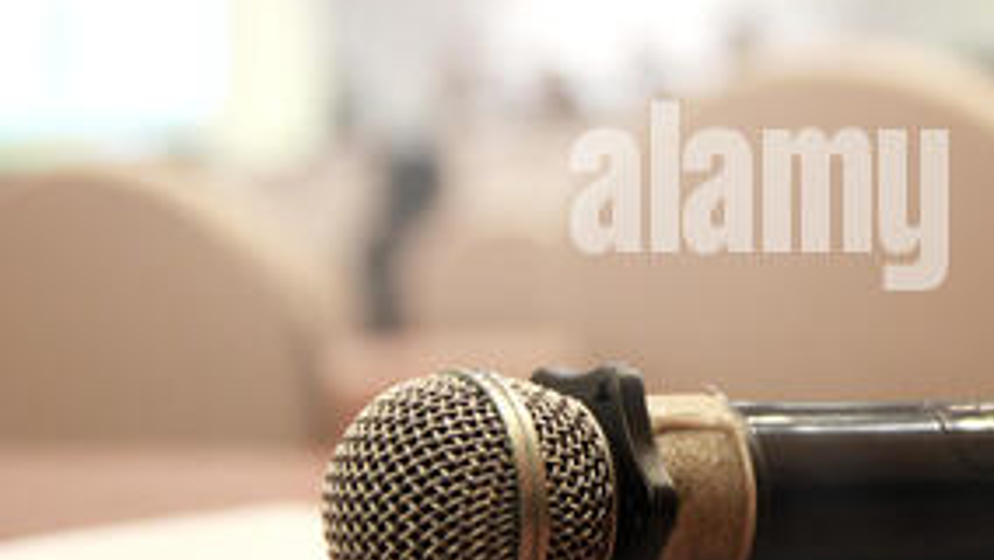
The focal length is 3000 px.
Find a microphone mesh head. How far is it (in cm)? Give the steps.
Location: (463, 512)
Opposite edges: (327, 537), (614, 484)
Apparent size = √((614 - 327)² + (537 - 484)²) = 292 px
Actual size ≈ 5.6 cm
Depth = focal length × actual size / apparent size = 3000 × 5.6 / 292 = 57.5 cm
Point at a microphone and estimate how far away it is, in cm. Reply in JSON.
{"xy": [796, 495], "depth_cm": 59.9}
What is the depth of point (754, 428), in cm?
60.3
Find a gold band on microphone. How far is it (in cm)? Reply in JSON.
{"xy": [526, 502], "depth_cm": 56.2}
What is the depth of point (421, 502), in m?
0.572
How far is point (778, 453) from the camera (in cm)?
60.0
